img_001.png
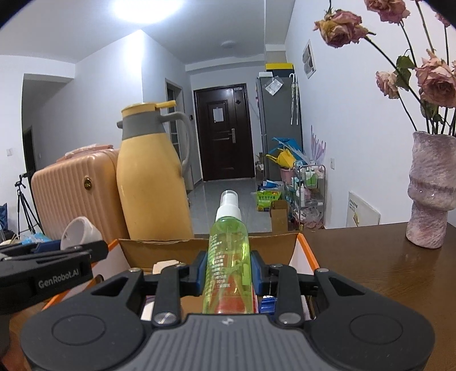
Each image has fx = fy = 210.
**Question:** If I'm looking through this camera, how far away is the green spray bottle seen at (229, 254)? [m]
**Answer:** about 0.13 m

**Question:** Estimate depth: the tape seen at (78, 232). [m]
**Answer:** about 0.18 m

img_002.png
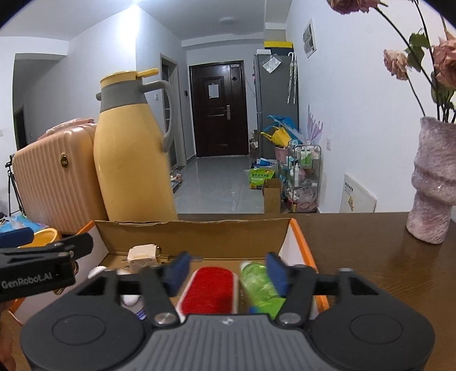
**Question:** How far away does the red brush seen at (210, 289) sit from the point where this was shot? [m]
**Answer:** about 0.20 m

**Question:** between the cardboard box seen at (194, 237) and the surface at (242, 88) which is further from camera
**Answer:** the surface at (242, 88)

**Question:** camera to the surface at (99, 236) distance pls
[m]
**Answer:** about 0.32 m

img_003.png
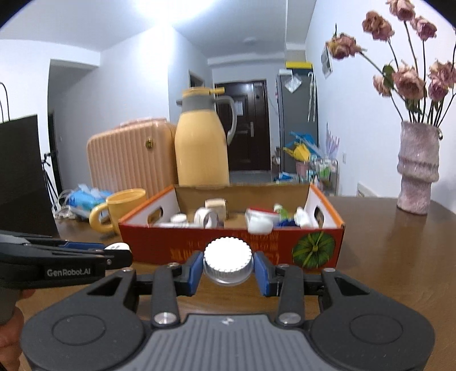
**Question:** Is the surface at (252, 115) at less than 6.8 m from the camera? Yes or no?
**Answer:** yes

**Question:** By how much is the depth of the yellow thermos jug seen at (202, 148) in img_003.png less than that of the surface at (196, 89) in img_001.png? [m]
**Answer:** 3.63 m

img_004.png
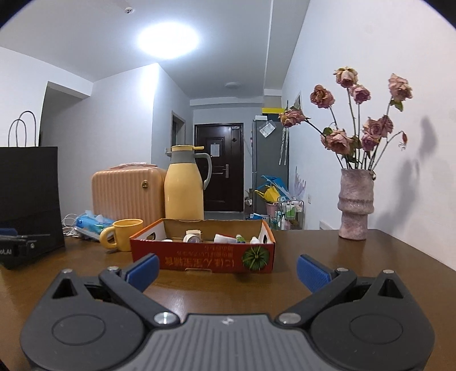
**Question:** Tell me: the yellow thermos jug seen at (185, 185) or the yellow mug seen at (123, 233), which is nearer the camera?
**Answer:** the yellow mug

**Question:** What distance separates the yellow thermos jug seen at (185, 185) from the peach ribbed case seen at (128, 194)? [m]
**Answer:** about 0.22 m

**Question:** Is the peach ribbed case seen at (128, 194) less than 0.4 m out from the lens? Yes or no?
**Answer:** no

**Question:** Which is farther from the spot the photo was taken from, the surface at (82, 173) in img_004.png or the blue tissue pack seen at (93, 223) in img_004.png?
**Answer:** the surface at (82, 173) in img_004.png

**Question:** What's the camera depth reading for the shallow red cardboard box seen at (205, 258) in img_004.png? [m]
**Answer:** about 0.44 m

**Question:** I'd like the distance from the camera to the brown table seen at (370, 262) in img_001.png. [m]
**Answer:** about 0.32 m

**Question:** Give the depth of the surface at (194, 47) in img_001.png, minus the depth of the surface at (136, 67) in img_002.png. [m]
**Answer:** 0.96 m

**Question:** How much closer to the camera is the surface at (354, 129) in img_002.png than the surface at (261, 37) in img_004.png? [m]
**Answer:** 1.07 m

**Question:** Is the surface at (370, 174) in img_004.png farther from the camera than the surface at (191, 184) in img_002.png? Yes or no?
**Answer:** no

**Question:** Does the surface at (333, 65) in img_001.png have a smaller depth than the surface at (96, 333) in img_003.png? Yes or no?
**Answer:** no

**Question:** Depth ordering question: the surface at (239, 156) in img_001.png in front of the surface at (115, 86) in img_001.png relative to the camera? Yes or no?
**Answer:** no

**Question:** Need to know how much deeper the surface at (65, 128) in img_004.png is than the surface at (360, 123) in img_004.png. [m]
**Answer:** about 2.01 m

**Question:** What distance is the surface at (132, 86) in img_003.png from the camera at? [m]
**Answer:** about 2.50 m

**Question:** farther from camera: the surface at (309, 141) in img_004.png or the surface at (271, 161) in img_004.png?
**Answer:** the surface at (271, 161) in img_004.png

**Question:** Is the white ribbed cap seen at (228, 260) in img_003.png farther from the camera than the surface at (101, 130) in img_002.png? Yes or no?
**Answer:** no

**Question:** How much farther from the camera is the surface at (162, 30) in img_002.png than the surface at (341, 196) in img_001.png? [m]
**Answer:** 1.06 m

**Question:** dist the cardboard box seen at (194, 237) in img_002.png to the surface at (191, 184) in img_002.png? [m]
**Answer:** about 2.92 m

